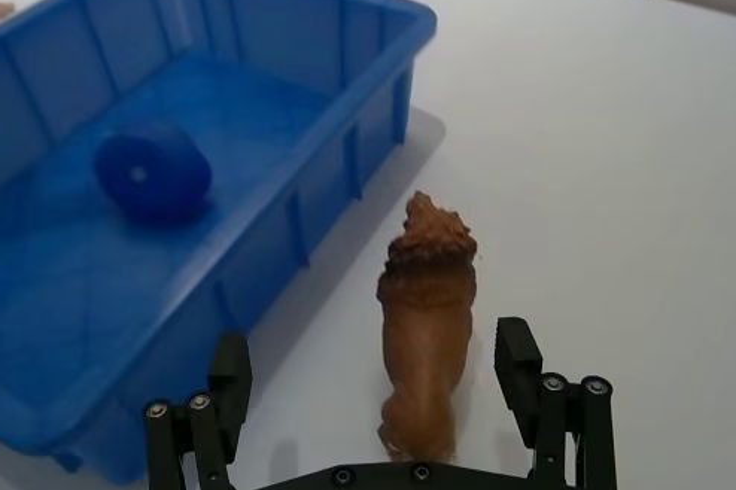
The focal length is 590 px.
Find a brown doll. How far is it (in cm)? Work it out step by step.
Position in the image: (425, 315)
Edge pixels: (383, 326), (471, 326)
Span in pixels = 471 − 383 = 88 px
Actual span ≈ 2.9 cm
Distance from the camera = focal length × actual span ÷ span in pixels = 590 × 2.9 ÷ 88 = 19.4 cm
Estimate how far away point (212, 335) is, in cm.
21.0
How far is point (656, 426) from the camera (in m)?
0.22
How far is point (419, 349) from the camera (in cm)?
18.4
